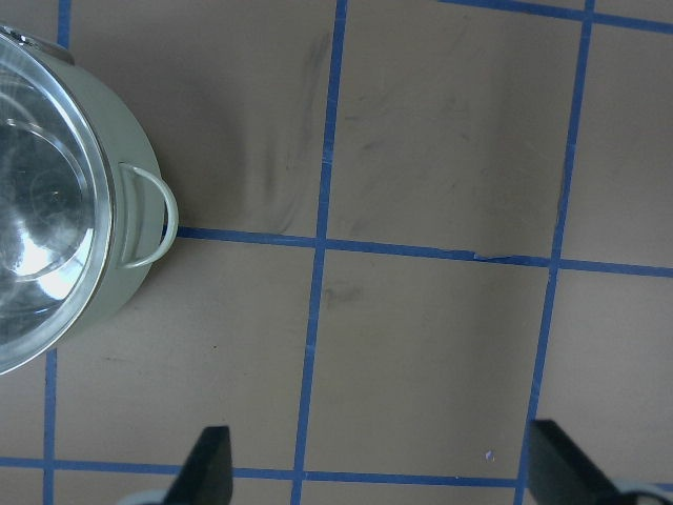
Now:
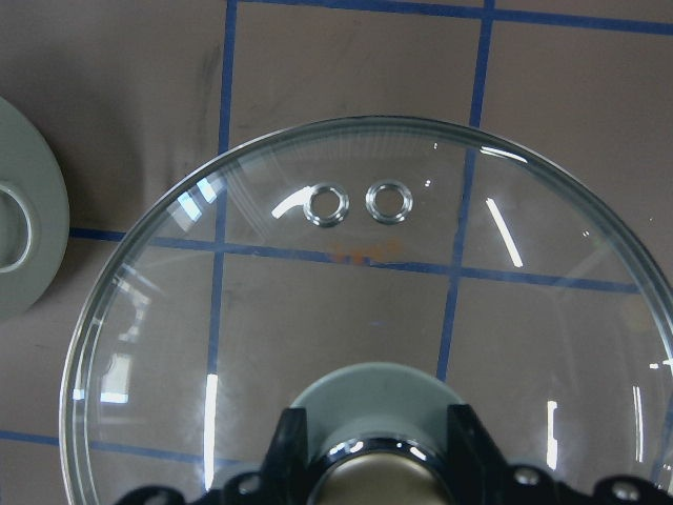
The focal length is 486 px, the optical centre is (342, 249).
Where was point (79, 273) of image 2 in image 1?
[163, 274]
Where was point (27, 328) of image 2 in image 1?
[98, 340]
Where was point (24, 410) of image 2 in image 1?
[89, 434]
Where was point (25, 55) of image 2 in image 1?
[111, 34]
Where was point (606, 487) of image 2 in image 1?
on the gripper
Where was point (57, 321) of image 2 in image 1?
[134, 330]
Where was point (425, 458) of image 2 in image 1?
out of view
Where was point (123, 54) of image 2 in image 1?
[224, 38]
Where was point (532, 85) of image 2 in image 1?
[625, 85]
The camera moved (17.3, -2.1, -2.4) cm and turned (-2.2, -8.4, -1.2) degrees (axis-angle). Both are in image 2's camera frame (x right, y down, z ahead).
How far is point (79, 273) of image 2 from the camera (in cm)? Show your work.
Same point in image 1: (163, 274)
Lens distortion: small
With the camera's turn undone = (163, 274) rotated by (2.2, 8.4, 1.2) degrees = (240, 252)
Disparity in x = 240 − 79 = 161 px
Pixels from centre = 240 − 342 = -102 px
Depth = (focal length × move right − pixels from centre × move ahead) ÷ disparity = (486 × 17.3 − (-102) × (-2.4)) ÷ 161 = (8407.8 − 244.8) ÷ 161 = 8163 ÷ 161 = 50.7 cm
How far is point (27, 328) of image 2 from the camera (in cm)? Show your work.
Same point in image 1: (98, 340)
Lens distortion: small
With the camera's turn undone = (98, 340) rotated by (2.2, 8.4, 1.2) degrees = (181, 312)
Disparity in x = 181 − 27 = 154 px
Pixels from centre = 181 − 342 = -161 px
Depth = (focal length × move right − pixels from centre × move ahead) ÷ disparity = (486 × 17.3 − (-161) × (-2.4)) ÷ 154 = (8407.8 − 386.4) ÷ 154 = 8021.4 ÷ 154 = 52.1 cm
